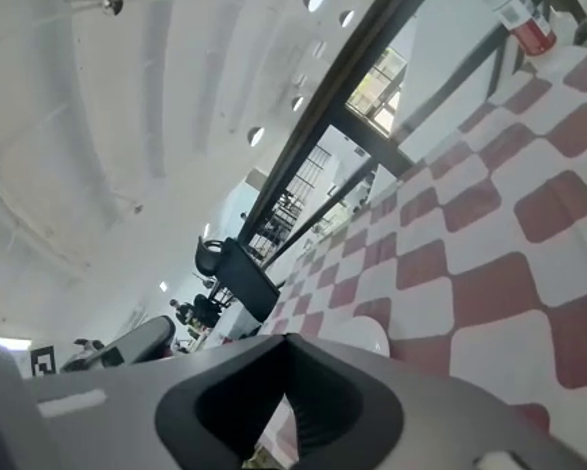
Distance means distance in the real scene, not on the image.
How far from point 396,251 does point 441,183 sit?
150 millimetres

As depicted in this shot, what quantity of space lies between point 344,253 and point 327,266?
0.07 metres

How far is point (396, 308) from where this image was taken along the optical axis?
272 millimetres

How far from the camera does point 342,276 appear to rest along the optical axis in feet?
1.54

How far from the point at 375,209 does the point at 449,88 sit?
36.5 cm

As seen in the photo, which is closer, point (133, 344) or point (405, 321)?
point (133, 344)

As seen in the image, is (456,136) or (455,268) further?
(456,136)

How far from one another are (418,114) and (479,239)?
407mm

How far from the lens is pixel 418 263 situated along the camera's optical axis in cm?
28.3

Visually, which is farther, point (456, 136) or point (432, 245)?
point (456, 136)

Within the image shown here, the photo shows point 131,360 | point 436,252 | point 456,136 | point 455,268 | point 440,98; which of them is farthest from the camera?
point 440,98

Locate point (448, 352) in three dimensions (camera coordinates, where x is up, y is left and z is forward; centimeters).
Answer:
(-12.1, -16.0, 16.7)

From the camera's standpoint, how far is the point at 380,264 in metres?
0.37

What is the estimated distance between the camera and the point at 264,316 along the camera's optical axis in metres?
1.20

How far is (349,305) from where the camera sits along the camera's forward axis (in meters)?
0.38

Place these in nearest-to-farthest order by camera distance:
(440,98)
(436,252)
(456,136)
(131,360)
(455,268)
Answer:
(131,360) < (455,268) < (436,252) < (456,136) < (440,98)

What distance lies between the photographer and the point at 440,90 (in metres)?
0.38

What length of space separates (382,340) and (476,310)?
0.13 m

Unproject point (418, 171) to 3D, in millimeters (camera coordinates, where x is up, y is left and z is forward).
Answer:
(145, -284, 418)

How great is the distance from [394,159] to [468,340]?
1.711ft

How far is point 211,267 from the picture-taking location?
1.19 m

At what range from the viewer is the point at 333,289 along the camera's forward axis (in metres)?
0.48

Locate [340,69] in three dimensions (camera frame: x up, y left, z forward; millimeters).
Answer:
(398, -113, 415)
